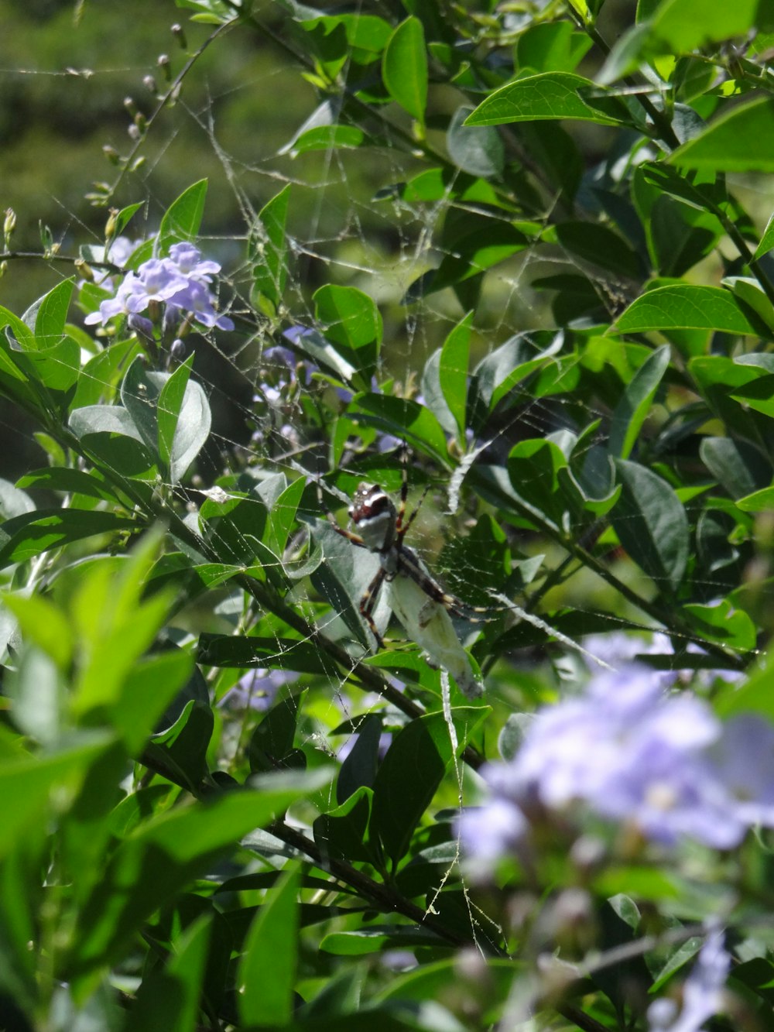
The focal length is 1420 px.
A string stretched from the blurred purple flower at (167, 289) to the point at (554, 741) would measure eighteen centimetres.
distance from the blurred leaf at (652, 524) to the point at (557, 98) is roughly ten centimetres
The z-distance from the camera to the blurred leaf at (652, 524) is thirty-four centimetres.
